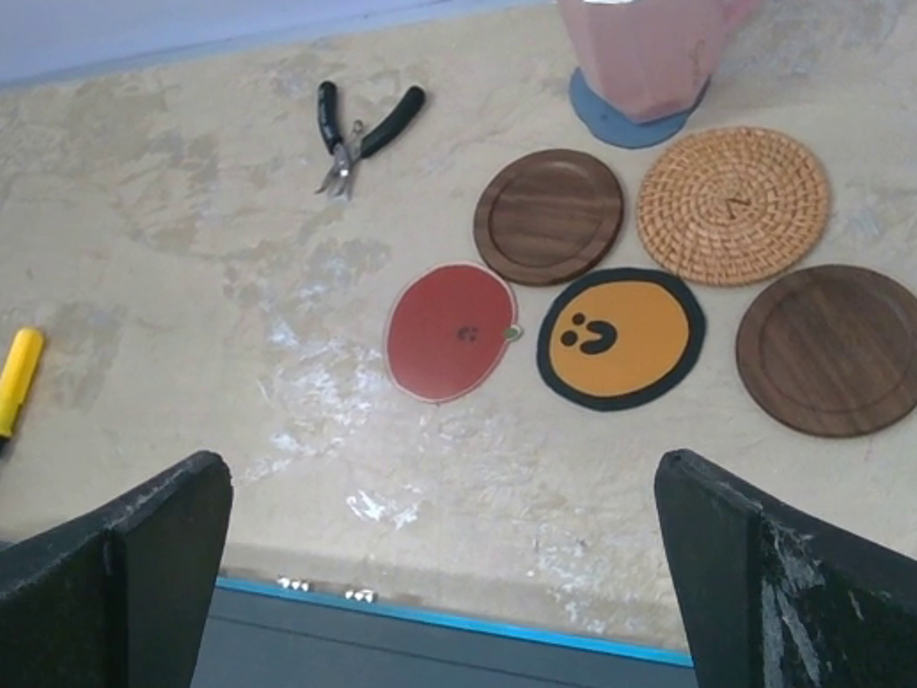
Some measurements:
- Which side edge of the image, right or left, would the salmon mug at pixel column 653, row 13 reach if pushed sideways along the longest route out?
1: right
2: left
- 2
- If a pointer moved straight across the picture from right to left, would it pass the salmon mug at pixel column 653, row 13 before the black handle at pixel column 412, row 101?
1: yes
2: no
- 1
